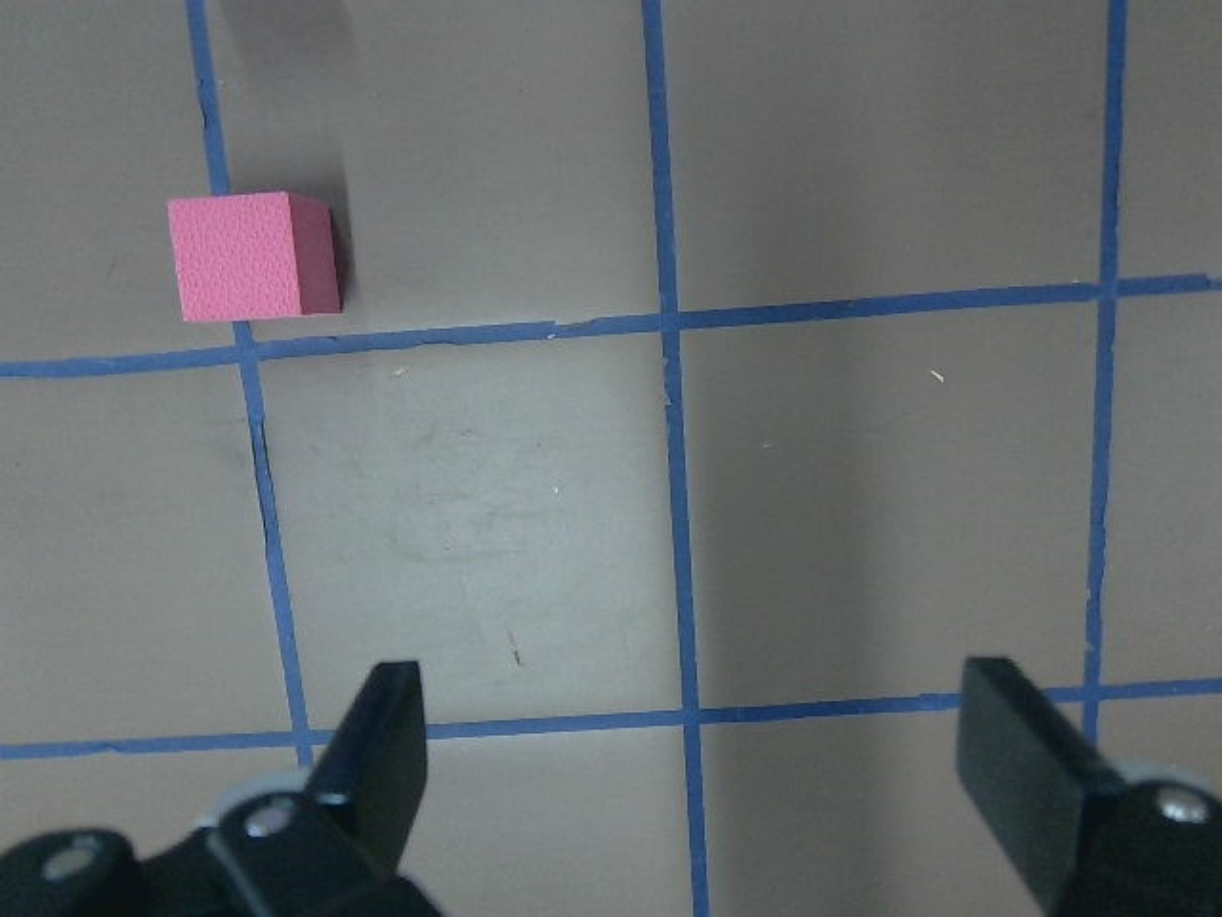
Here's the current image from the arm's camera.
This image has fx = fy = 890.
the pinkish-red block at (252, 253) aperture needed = 7.6 centimetres
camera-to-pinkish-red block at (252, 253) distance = 43.6 centimetres
